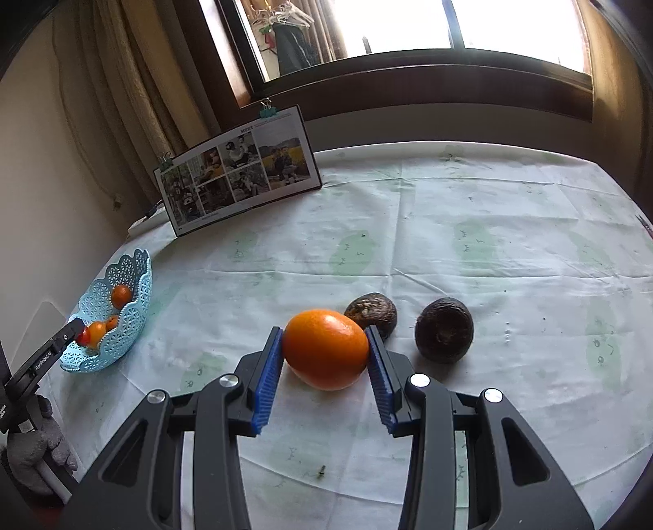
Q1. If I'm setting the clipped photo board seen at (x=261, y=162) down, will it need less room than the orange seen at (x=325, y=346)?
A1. no

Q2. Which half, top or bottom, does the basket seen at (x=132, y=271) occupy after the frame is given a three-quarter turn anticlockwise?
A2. top

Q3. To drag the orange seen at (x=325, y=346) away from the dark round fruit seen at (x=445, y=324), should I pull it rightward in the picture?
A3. no

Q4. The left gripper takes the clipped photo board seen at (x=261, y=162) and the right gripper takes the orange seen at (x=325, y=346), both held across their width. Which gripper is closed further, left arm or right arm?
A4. right arm

